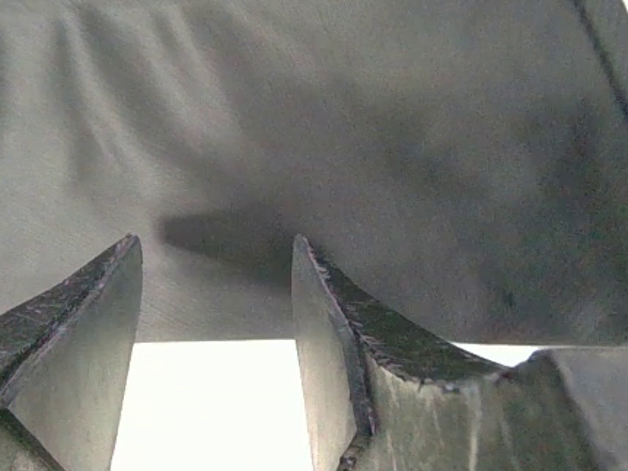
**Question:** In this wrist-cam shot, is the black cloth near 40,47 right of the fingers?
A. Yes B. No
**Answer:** B

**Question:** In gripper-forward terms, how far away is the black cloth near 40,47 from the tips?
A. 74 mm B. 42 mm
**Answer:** B

